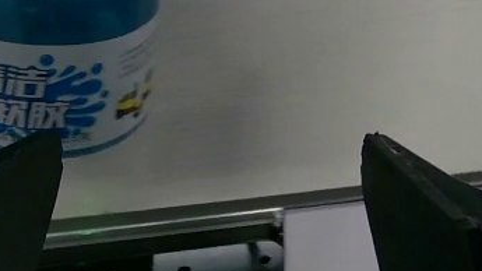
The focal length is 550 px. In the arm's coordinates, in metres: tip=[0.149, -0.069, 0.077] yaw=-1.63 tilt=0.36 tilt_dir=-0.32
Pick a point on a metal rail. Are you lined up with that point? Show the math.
Metal rail: at (211, 210)
Going straight down, the gripper lands at: (198, 29)
Error right in the picture ≈ 0.003 m
Error up in the picture ≈ -0.097 m
Picture right, in the arm's axes = (cos(yaw), sin(yaw)) = (cos(-1.63), sin(-1.63)) = (-0.059, -0.998)
Picture up, in the arm's axes = (-sin(yaw), cos(yaw)) = (0.998, -0.059)
Move = error right × picture right + error up × picture up = 0.003 × (-0.059, -0.998) + (-0.097) × (0.998, -0.059) = (-0.097, 0.003) m
Goal = tip + move = (0.149, -0.069) + (-0.097, 0.003) = (0.052, -0.066) m
Distance to move = √((-0.097)² + 0.003²) = 0.097 m
Lined up (within 0.02 m)? 0.097 ≥ 0.02, so no
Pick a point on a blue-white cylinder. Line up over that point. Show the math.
Blue-white cylinder: at (50, 7)
Going straight down, the gripper lands at: (198, 29)
Error right in the picture ≈ -0.040 m
Error up in the picture ≈ 0.034 m
Picture right, in the arm's axes = (cos(yaw), sin(yaw)) = (cos(-1.63), sin(-1.63)) = (-0.059, -0.998)
Picture up, in the arm's axes = (-sin(yaw), cos(yaw)) = (0.998, -0.059)
Move = error right × picture right + error up × picture up = -0.040 × (-0.059, -0.998) + 0.034 × (0.998, -0.059) = (0.036, 0.038) m
Goal = tip + move = (0.149, -0.069) + (0.036, 0.038) = (0.185, -0.031) m
Distance to move = √(0.036² + 0.038²) = 0.052 m
Lined up before the move (within 0.02 m)? 0.052 ≥ 0.02, so no
